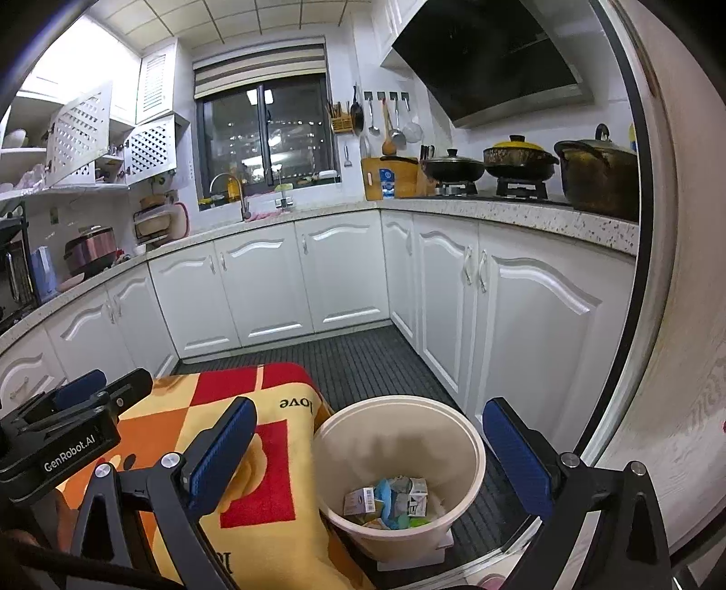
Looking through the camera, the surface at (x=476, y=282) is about 70.7 centimetres away.
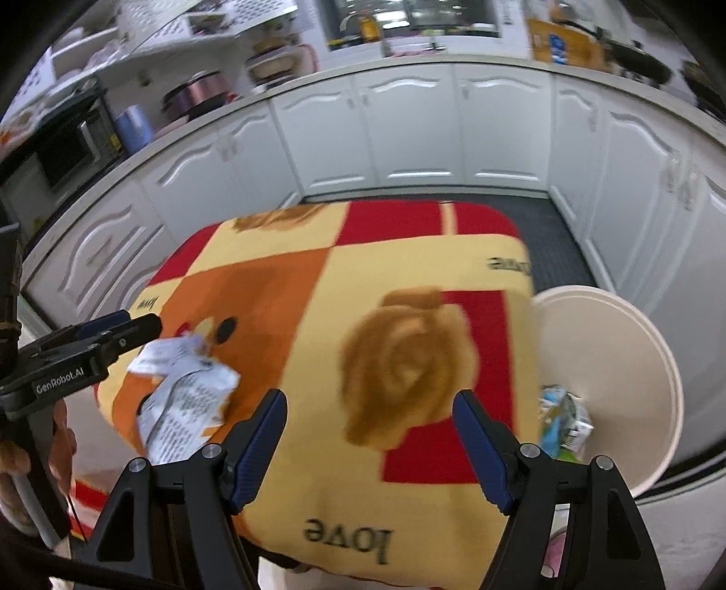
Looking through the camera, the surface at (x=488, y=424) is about 8.6 centimetres away.
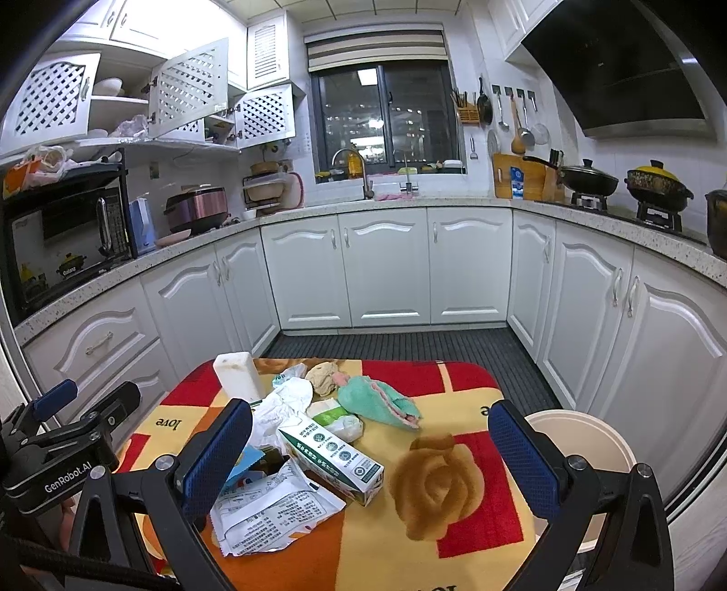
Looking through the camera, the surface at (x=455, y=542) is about 19.2 centimetres away.
